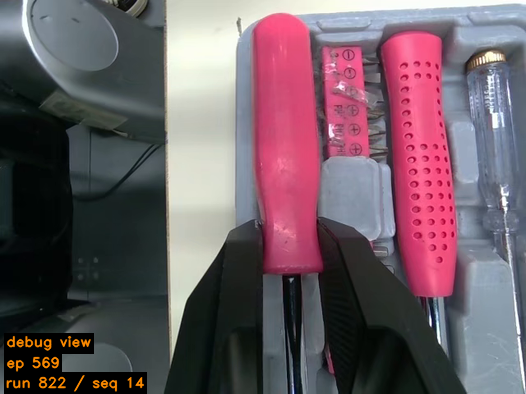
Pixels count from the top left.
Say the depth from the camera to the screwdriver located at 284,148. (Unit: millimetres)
Approx. 98 millimeters

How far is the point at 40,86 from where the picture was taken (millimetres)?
Approx. 215 millimeters

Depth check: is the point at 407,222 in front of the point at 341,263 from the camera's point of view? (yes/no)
No

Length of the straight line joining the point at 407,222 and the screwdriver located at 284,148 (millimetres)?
Approx. 56 millimeters

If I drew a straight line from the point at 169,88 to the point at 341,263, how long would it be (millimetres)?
Approx. 118 millimeters

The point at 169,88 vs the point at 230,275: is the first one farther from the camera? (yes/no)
Yes

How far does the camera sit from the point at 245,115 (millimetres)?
Approx. 126 millimeters

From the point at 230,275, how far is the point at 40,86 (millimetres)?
Approx. 225 millimeters

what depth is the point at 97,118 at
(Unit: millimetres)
Approx. 251 millimeters

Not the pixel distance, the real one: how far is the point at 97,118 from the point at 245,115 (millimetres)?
Approx. 178 millimeters

